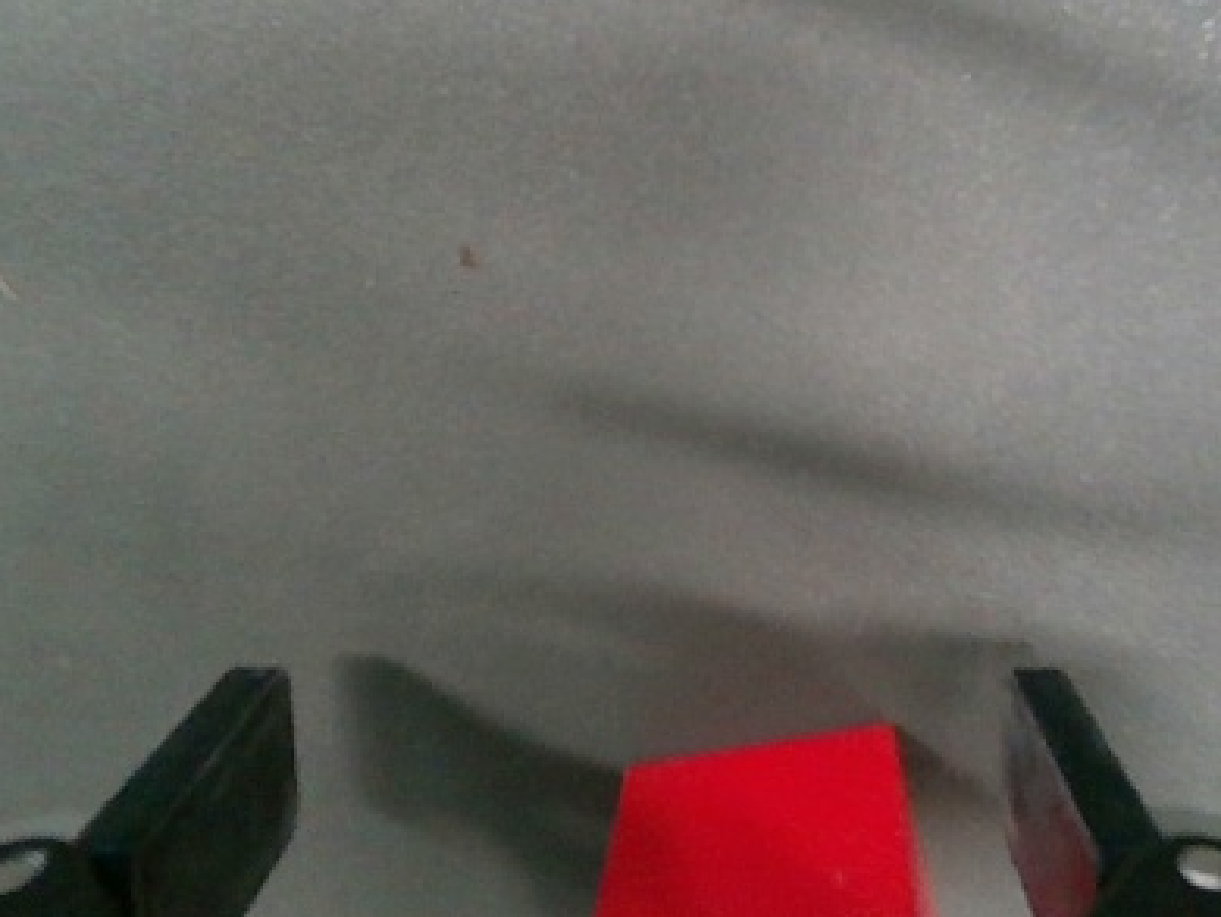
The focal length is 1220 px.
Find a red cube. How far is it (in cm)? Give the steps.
Pixel: (765, 881)
Edges: (602, 879), (922, 879)
Size in pixels = 922 - 602 = 320 px
Physical size ≈ 3.6 cm
Depth = focal length · physical size / size in pixels = 1220 · 3.6 / 320 = 13.7 cm
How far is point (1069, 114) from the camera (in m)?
0.138
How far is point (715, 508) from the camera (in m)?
0.148
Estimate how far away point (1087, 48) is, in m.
0.136
